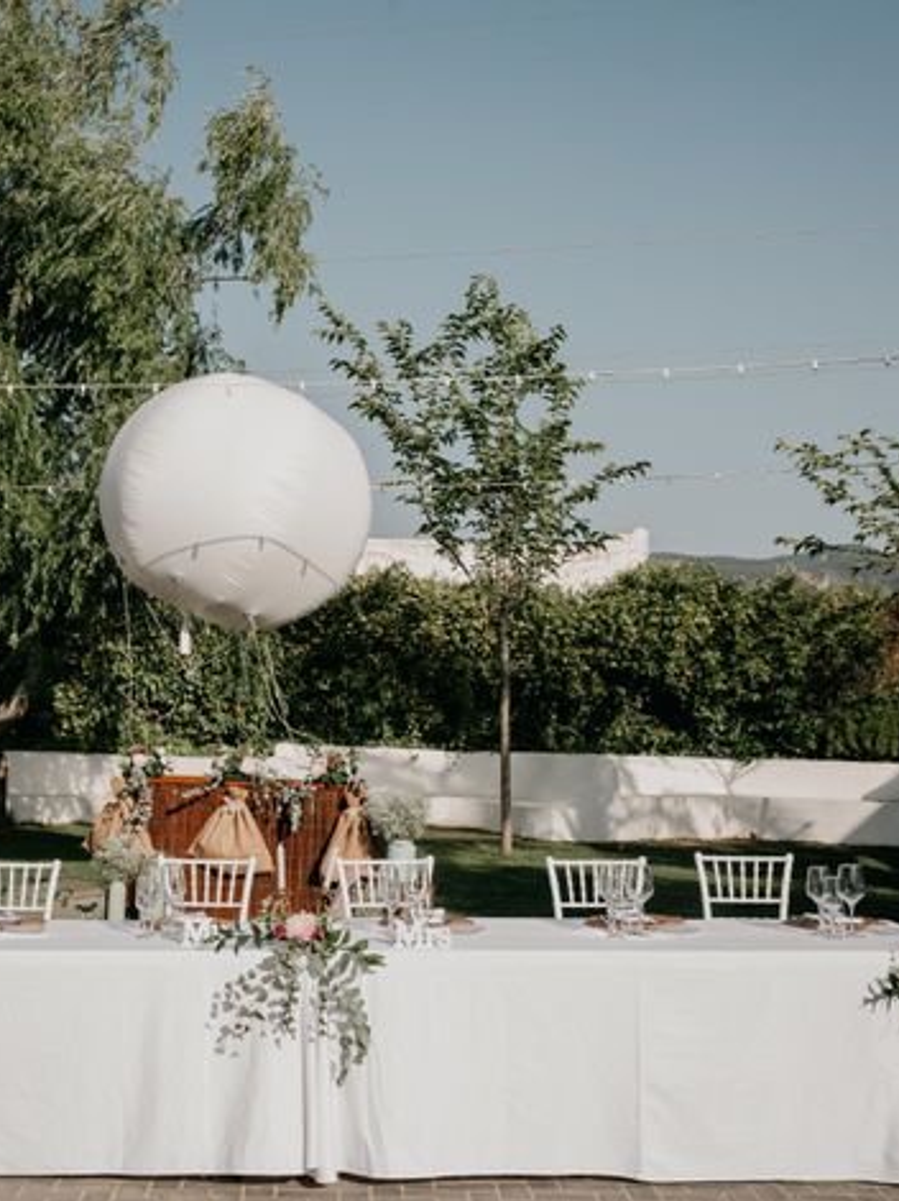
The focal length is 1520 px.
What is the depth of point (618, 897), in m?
7.52
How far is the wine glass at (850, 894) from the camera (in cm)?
752.3
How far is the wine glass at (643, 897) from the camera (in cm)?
760.4
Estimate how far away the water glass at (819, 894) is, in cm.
759.4
